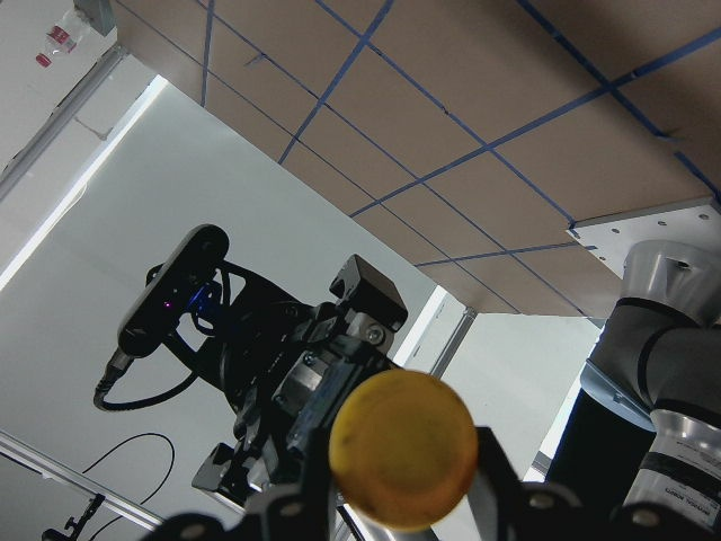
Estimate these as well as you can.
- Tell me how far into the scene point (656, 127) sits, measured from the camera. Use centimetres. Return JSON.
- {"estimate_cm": 57.8}
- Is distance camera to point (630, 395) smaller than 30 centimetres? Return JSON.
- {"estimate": false}
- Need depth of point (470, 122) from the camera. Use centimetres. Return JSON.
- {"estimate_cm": 76.5}
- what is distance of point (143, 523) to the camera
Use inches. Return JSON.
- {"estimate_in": 52.7}
